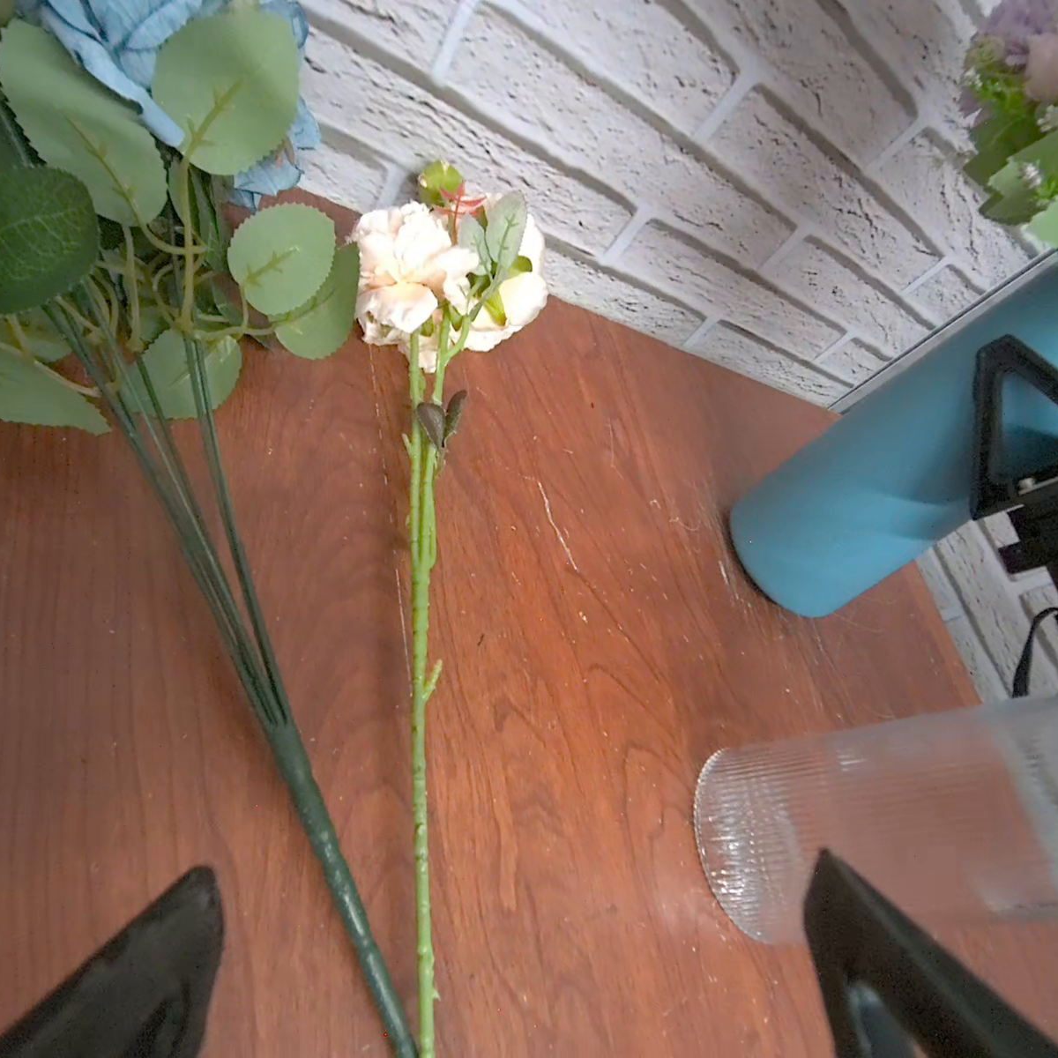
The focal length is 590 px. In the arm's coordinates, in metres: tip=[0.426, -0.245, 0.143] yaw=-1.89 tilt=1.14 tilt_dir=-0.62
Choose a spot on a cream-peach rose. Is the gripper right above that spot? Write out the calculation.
Cream-peach rose: at (447, 276)
Spot straight below the gripper: (289, 936)
Offset right in the picture: about 0.008 m
Offset up in the picture: about 0.251 m
Picture right, in the arm's axes = (cos(yaw), sin(yaw)) = (cos(-1.89), sin(-1.89)) = (-0.314, -0.949)
Picture up, in the arm's axes = (-sin(yaw), cos(yaw)) = (0.949, -0.314)
Move = offset right * picture right + offset up * picture up = 0.008 * (-0.314, -0.949) + 0.251 * (0.949, -0.314) = (0.236, -0.086) m
Target = tip + move = (0.426, -0.245) + (0.236, -0.086) = (0.662, -0.331) m
Length of the move = sqrt(0.236^2 + (-0.086)^2) = 0.251 m
Lined up (within 0.02 m)? 0.251 >= 0.02, so no
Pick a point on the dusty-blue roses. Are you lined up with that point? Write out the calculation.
Dusty-blue roses: at (37, 232)
Spot straight below the gripper: (289, 936)
Offset right in the picture: about -0.111 m
Offset up in the picture: about 0.131 m
Picture right, in the arm's axes = (cos(yaw), sin(yaw)) = (cos(-1.89), sin(-1.89)) = (-0.314, -0.949)
Picture up, in the arm's axes = (-sin(yaw), cos(yaw)) = (0.949, -0.314)
Move = offset right * picture right + offset up * picture up = -0.111 * (-0.314, -0.949) + 0.131 * (0.949, -0.314) = (0.159, 0.064) m
Target = tip + move = (0.426, -0.245) + (0.159, 0.064) = (0.585, -0.181) m
Length of the move = sqrt(0.159^2 + 0.064^2) = 0.171 m
Lined up (within 0.02 m)? 0.171 >= 0.02, so no
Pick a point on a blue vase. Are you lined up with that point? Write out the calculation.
Blue vase: at (875, 515)
Spot straight below the gripper: (289, 936)
Offset right in the picture: about 0.279 m
Offset up in the picture: about 0.202 m
Picture right, in the arm's axes = (cos(yaw), sin(yaw)) = (cos(-1.89), sin(-1.89)) = (-0.314, -0.949)
Picture up, in the arm's axes = (-sin(yaw), cos(yaw)) = (0.949, -0.314)
Move = offset right * picture right + offset up * picture up = 0.279 * (-0.314, -0.949) + 0.202 * (0.949, -0.314) = (0.104, -0.328) m
Target = tip + move = (0.426, -0.245) + (0.104, -0.328) = (0.530, -0.573) m
Length of the move = sqrt(0.104^2 + (-0.328)^2) = 0.344 m
Lined up (within 0.02 m)? 0.344 >= 0.02, so no
